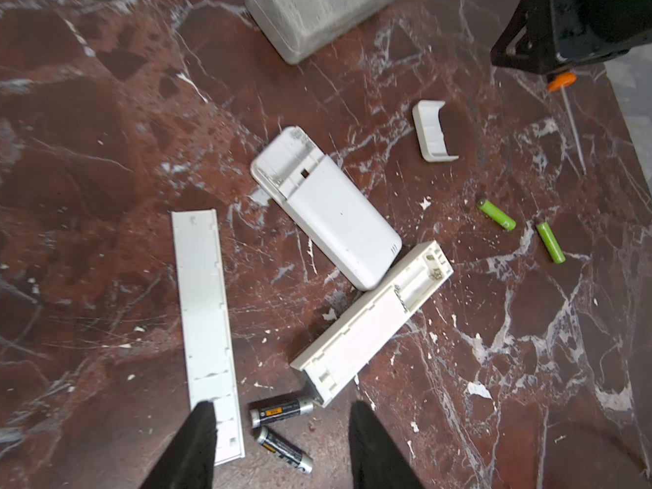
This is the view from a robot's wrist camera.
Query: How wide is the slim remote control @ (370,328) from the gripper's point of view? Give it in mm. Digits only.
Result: 34
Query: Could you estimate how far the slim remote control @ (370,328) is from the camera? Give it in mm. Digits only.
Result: 237
